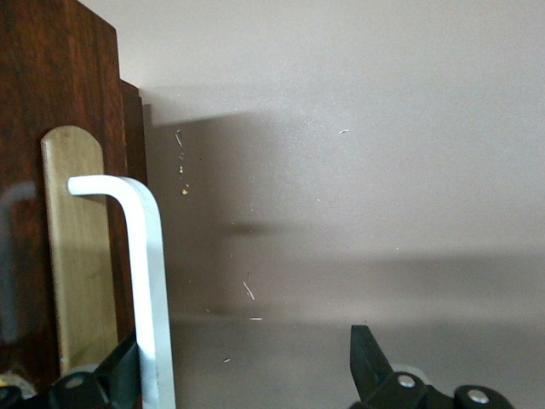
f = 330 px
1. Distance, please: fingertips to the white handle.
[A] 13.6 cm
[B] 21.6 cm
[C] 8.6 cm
[C]
